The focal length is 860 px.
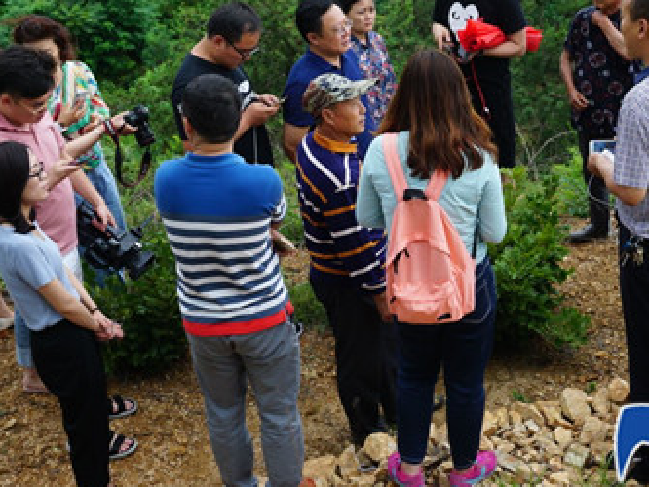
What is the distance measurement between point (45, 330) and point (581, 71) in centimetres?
312

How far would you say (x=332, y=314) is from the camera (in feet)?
11.4

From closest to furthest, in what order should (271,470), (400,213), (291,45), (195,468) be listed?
(400,213) → (271,470) → (195,468) → (291,45)

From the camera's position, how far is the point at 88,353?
3318 mm

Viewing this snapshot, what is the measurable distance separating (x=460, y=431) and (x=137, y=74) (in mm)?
14594

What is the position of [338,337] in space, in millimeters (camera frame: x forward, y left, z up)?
(3547, -59, -382)

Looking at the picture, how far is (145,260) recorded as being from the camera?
3.82m

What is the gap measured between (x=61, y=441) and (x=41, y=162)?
136 cm

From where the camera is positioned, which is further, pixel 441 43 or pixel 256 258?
pixel 441 43

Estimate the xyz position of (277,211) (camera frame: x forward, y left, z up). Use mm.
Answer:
(2993, 156, 111)

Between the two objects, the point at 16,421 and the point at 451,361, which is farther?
the point at 16,421

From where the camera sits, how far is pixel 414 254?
2820mm

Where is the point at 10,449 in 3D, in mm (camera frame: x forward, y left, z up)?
(4165, 1406, -926)

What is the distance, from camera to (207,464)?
3945 millimetres

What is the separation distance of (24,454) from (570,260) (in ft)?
10.2

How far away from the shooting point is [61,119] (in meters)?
4.23

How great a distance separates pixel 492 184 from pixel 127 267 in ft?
5.73

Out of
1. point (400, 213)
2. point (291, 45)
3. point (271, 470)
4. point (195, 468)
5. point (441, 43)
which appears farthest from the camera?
point (291, 45)

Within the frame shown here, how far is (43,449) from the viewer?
413 centimetres

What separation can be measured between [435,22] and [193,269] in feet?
8.70

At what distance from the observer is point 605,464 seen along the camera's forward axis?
3.29 meters

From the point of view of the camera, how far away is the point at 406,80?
2830 millimetres

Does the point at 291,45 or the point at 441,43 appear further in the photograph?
the point at 291,45
